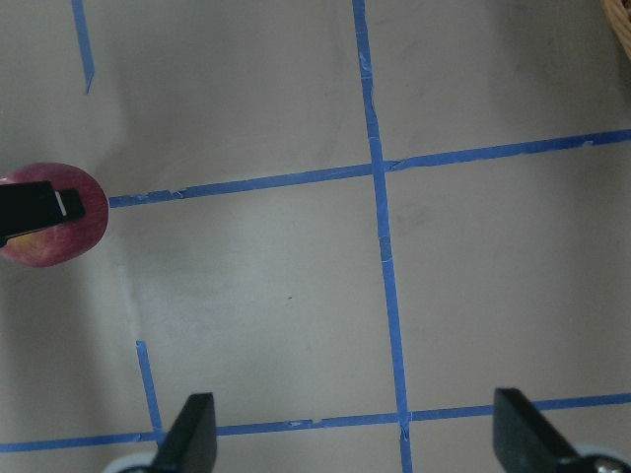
Which direction along the image's vertical axis must the gripper shift to point at the red apple seen at column 53, row 245?
[A] up [B] down
[A] up

Left/right offset of the red apple seen at column 53, row 245 with respect to the end effector?
[A] right 20 cm [B] left 20 cm
[B] left 20 cm

From the fingertips, how far forward (along the gripper axis) is the red apple seen at column 53, row 245?
[A] 17 cm [B] 30 cm [C] 52 cm [D] 92 cm
[A] 17 cm

